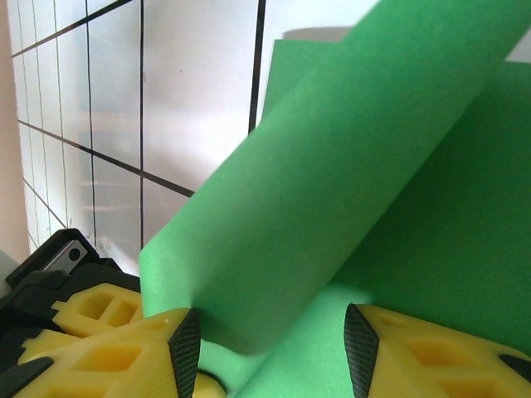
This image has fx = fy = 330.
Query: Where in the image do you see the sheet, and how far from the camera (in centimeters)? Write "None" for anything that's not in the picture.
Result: (x=332, y=183), 7.1 cm
